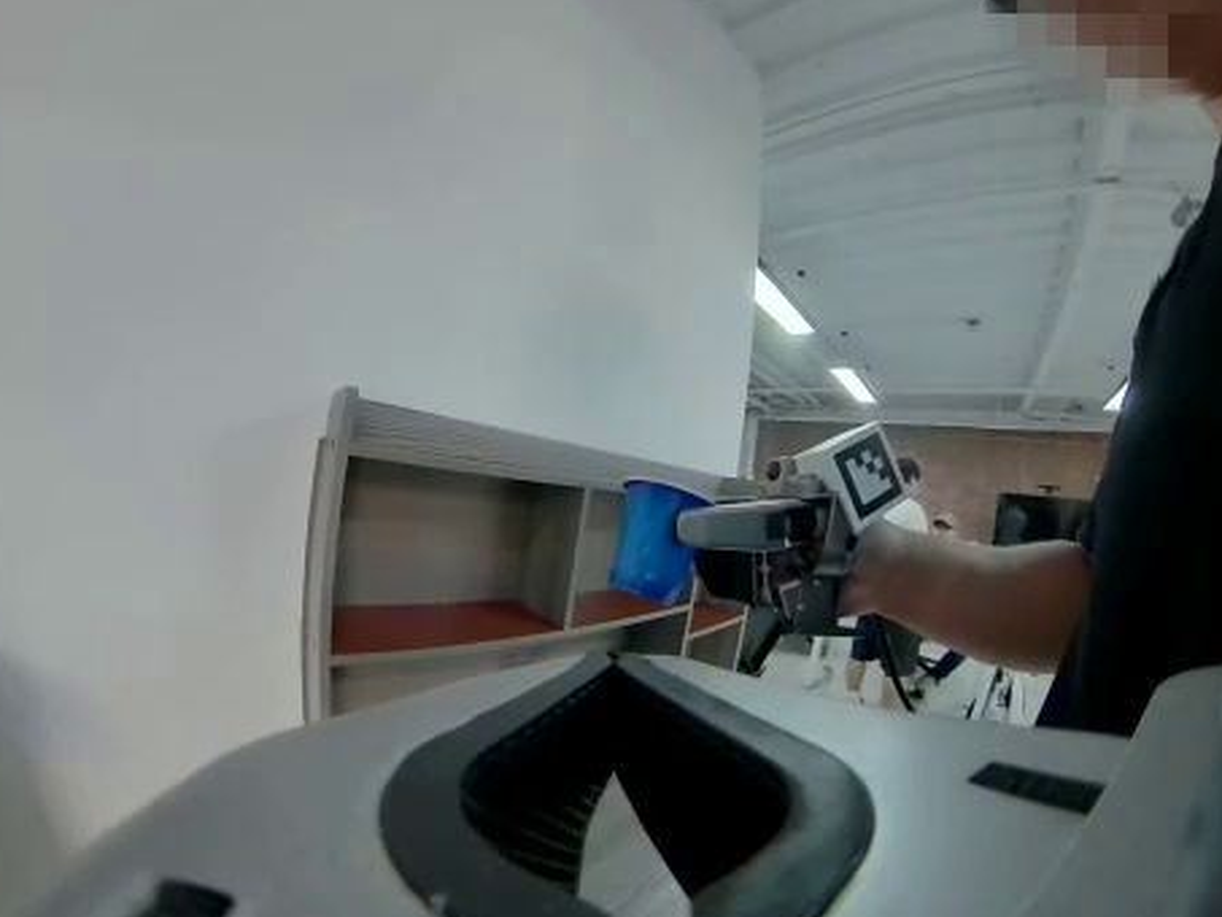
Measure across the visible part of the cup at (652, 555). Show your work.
Actual size ≈ 8.1 cm
Opposite edges: (644, 599), (668, 482)
Size in pixels = √((668 - 644)² + (599 - 482)²) = 119 px
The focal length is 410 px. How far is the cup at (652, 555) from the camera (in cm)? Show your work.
Distance from the camera = focal length × actual size / size in pixels = 410 × 8.1 / 119 = 27.9 cm
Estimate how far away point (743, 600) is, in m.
0.33
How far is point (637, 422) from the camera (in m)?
0.81
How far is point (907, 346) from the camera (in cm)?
328.0
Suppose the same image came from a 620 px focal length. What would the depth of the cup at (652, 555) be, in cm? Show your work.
Distance from the camera = focal length × actual size / size in pixels = 620 × 8.1 / 119 = 42.2 cm
